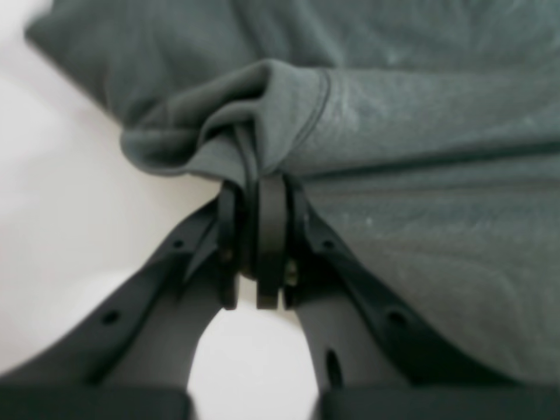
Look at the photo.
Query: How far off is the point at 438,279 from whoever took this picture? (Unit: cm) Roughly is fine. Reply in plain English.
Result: It's 17 cm away.
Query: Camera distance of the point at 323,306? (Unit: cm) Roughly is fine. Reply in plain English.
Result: The depth is 8 cm.
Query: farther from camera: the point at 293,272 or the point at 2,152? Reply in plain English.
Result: Probably the point at 2,152.
